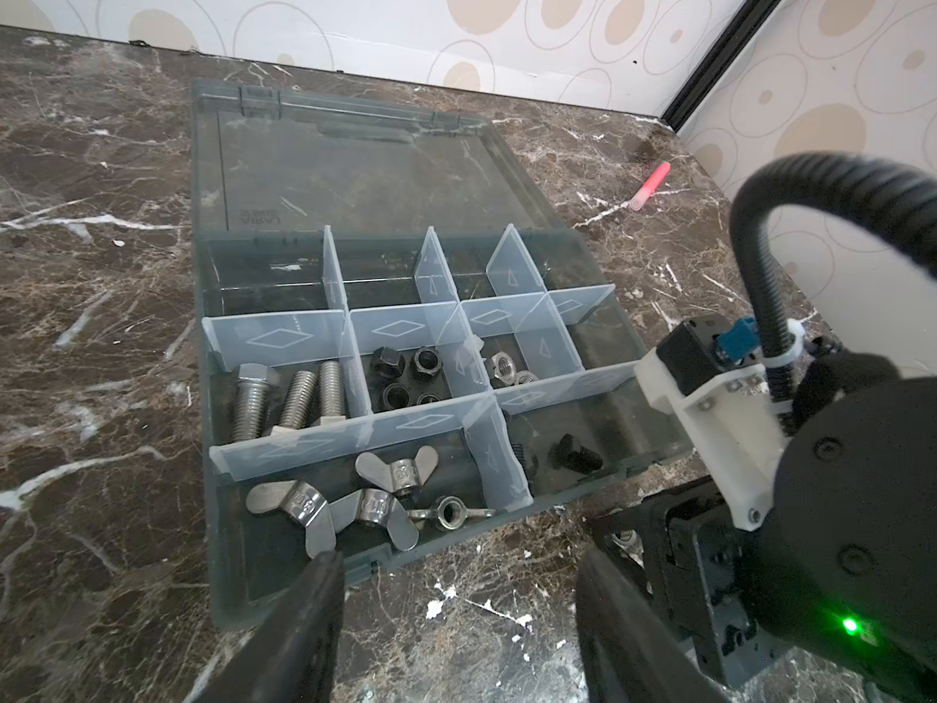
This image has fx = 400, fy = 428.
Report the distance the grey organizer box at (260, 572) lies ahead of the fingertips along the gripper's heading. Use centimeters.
7.4 cm.
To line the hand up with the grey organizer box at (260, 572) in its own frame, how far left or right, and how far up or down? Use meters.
Left 0.101 m and down 0.099 m.
